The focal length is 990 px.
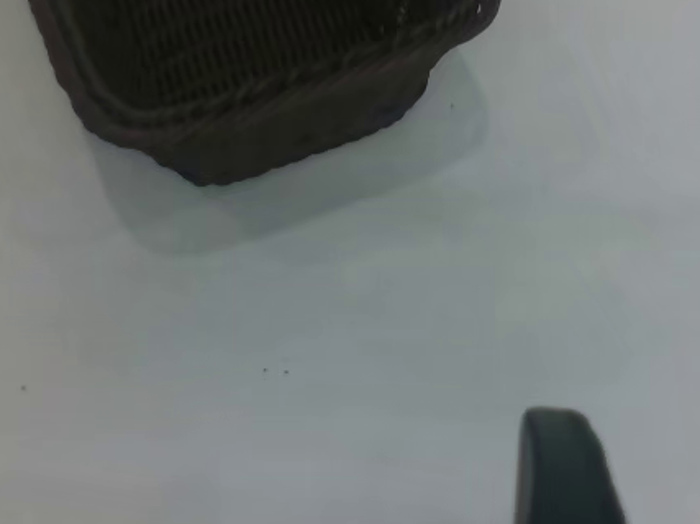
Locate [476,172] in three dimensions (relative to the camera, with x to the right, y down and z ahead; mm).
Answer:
(65, -46, 511)

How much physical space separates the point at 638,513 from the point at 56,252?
291 mm

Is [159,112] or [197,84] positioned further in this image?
[197,84]

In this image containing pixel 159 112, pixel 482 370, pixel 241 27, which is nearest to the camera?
pixel 159 112

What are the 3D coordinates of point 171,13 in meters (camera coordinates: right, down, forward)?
(-0.098, -0.137, 0.546)

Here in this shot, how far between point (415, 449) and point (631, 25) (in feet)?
0.919

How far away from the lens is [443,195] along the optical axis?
50.4cm

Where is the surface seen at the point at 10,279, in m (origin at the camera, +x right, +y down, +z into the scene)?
(-0.161, 0.008, 0.475)

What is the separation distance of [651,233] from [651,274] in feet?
0.077

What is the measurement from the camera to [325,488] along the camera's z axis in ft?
1.415

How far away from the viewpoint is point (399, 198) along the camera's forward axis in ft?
1.650

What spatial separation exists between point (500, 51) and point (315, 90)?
17.4cm

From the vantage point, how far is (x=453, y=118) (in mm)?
528

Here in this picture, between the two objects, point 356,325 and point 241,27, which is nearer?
point 356,325

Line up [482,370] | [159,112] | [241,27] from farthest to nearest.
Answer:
[241,27]
[482,370]
[159,112]

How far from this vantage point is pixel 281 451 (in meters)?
0.439

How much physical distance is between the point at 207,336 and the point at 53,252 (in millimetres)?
88

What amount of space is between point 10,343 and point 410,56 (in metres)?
0.223

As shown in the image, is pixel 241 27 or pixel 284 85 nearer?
pixel 284 85

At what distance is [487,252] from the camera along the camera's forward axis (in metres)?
0.489

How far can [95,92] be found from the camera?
0.399 meters

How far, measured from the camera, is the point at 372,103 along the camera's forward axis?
1.572 ft

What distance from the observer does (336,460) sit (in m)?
0.437
